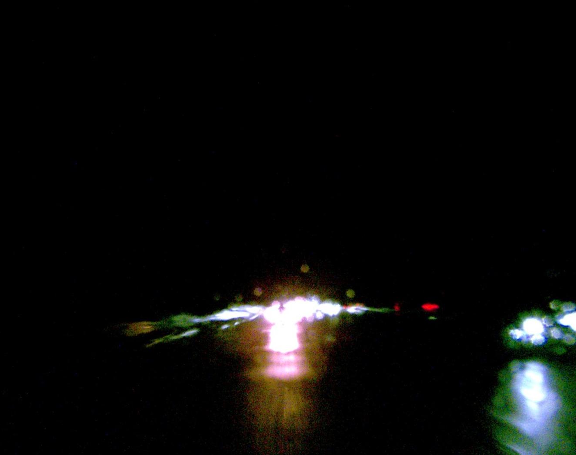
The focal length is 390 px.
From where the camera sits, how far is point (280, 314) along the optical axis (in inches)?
1278

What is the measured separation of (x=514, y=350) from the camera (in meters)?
12.2

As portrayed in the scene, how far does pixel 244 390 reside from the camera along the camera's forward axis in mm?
7408

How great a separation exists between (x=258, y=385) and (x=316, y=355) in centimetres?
490

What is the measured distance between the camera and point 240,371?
9.50m

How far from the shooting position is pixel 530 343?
40.7ft

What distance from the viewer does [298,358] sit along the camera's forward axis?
38.8 ft

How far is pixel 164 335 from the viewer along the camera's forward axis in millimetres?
20240

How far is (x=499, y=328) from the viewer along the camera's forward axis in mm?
12733

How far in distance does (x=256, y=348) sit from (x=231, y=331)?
33.5 ft

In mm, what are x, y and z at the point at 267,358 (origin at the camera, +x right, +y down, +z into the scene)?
(-650, 3990, 11670)

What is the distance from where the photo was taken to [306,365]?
10.3 meters

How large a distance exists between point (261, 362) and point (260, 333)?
1130 cm

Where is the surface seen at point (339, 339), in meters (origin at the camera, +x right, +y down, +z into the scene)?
(2.30, 4.96, 17.15)

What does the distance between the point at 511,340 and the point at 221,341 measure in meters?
11.9

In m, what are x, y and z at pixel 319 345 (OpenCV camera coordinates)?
(1.29, 4.72, 15.54)

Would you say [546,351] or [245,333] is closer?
[546,351]

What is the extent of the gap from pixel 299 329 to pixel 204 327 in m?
7.21

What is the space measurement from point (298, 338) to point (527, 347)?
956cm
